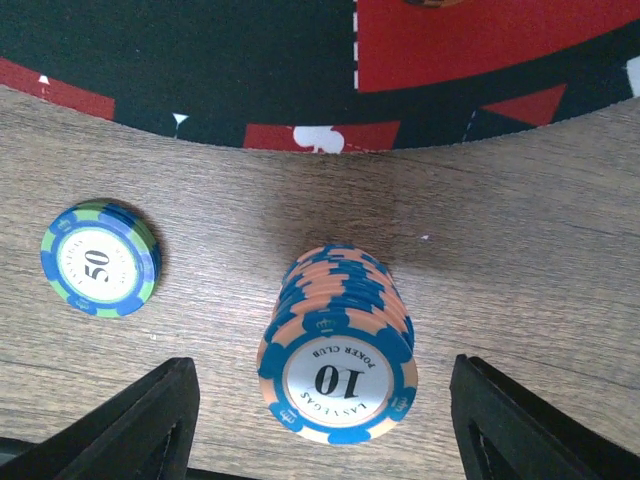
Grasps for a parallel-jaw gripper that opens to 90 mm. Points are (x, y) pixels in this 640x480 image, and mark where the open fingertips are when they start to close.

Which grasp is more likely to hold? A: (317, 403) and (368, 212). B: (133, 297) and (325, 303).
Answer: A

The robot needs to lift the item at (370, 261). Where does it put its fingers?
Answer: [[236, 315], [438, 318]]

